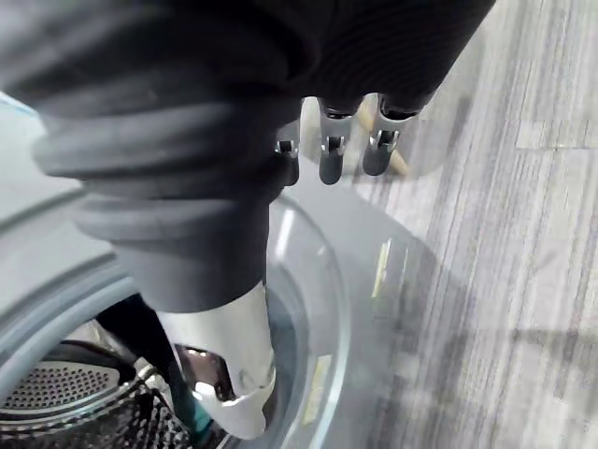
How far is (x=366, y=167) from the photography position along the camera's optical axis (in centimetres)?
18.7

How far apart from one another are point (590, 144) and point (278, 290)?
54.9cm

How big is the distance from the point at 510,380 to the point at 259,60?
590mm

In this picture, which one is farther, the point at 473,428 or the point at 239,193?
the point at 473,428

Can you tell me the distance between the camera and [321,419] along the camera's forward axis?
1.325ft

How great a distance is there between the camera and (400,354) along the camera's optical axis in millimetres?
553

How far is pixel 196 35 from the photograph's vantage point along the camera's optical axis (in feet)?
0.115

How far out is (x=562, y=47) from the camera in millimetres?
490

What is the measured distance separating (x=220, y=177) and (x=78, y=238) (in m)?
0.169

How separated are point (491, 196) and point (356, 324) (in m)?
0.344

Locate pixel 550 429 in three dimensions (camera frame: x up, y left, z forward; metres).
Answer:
(-0.281, -0.378, 0.401)

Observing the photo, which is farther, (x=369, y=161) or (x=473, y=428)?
(x=473, y=428)

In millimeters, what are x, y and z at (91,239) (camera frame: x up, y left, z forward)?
(-2, 123, 174)

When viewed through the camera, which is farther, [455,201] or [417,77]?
[455,201]

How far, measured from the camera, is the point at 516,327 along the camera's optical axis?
0.454 meters

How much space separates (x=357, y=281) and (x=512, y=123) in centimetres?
42.3

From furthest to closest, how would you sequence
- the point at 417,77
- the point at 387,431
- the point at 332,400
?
1. the point at 387,431
2. the point at 332,400
3. the point at 417,77

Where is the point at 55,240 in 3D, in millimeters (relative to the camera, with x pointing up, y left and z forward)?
(-3, 136, 163)

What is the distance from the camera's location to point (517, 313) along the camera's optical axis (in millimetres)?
457

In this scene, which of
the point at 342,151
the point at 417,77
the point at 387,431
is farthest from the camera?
the point at 387,431

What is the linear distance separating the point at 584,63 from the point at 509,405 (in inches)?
22.91

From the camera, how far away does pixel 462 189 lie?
546 millimetres

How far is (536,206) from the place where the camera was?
47.0 cm
